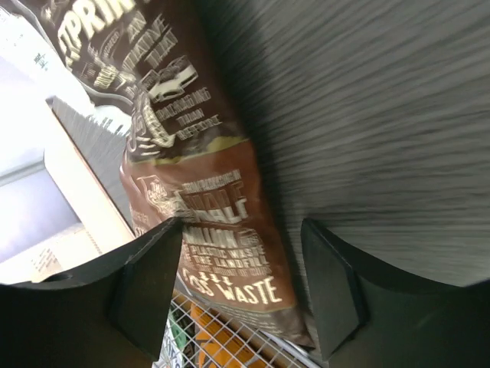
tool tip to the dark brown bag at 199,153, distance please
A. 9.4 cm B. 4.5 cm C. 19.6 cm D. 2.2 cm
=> B.
